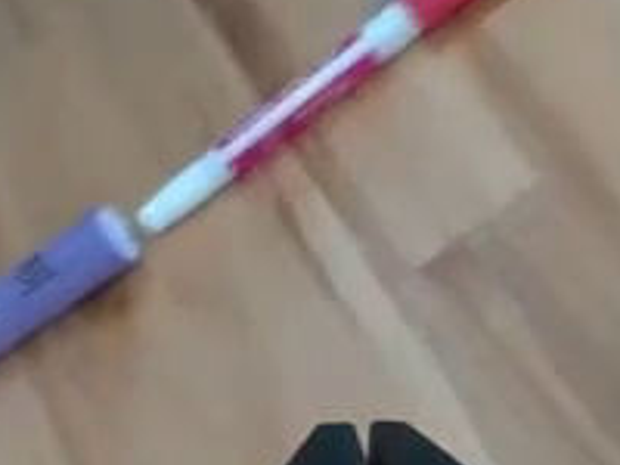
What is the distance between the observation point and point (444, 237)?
0.785 feet

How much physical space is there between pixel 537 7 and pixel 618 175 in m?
0.06

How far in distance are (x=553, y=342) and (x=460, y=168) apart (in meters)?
0.05

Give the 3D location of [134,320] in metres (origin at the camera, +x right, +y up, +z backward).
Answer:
(-0.047, -0.024, -0.269)

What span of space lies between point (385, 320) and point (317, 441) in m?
0.14

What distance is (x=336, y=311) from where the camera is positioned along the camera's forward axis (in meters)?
0.24

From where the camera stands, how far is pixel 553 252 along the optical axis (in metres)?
0.23

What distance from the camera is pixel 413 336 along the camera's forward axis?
0.757 ft

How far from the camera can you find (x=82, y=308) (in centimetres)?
27.9

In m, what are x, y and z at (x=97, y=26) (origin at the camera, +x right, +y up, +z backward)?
(-0.071, 0.068, -0.334)

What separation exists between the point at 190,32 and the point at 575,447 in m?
0.18

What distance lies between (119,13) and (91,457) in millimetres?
150

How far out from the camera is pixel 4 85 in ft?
1.12

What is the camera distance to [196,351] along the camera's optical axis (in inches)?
10.05

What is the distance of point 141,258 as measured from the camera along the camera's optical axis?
10.96 inches

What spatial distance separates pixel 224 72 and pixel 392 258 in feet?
0.29

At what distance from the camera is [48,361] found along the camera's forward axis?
0.28 m

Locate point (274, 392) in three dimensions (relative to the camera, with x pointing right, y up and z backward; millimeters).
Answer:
(-9, -39, -240)

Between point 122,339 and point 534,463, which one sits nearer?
point 534,463
